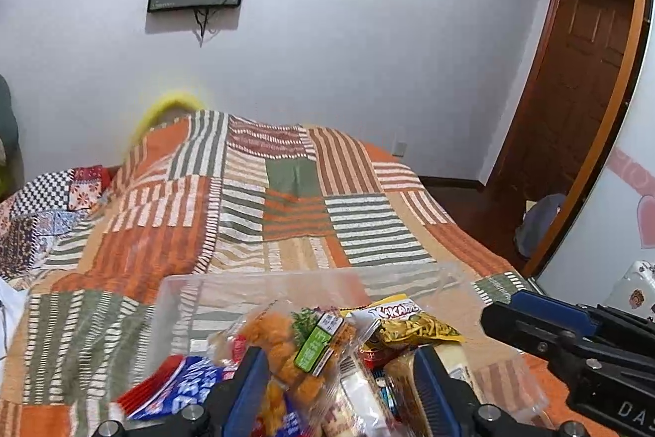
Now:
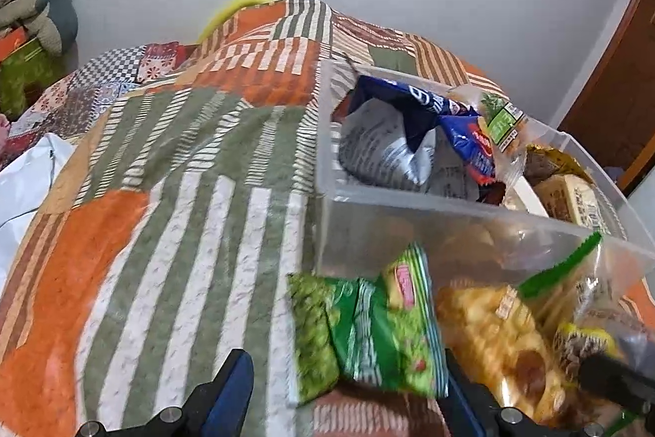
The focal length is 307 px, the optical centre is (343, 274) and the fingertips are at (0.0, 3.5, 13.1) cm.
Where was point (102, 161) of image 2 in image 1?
[34, 363]
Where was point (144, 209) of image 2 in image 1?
[70, 427]
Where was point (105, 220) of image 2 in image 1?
[47, 428]
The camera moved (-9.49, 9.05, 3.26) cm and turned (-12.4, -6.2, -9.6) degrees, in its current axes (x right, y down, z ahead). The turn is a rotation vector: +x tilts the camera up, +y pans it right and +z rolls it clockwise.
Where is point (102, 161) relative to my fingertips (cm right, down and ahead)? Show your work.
Same point in image 1: (34, 363)
Lens distortion: too large to triangulate
Estimated depth ≈ 18.2 cm
Right of the camera ≈ -19.9 cm
Down from the camera ≈ -9.4 cm
From the fingertips = (right, down, depth) - fingertips = (-19.9, -9.4, 18.2) - (0.0, 3.5, 13.1) = (-19.9, -12.9, 5.1) cm
Between the fingers? no
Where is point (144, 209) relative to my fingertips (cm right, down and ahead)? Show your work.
Same point in image 1: (70, 427)
Lens distortion: too large to triangulate
Estimated depth ≈ 15.7 cm
Right of the camera ≈ -12.2 cm
Down from the camera ≈ -4.0 cm
From the fingertips = (right, down, depth) - fingertips = (-12.2, -4.0, 15.7) - (0.0, 3.5, 13.1) = (-12.2, -7.5, 2.6) cm
Between the fingers? no
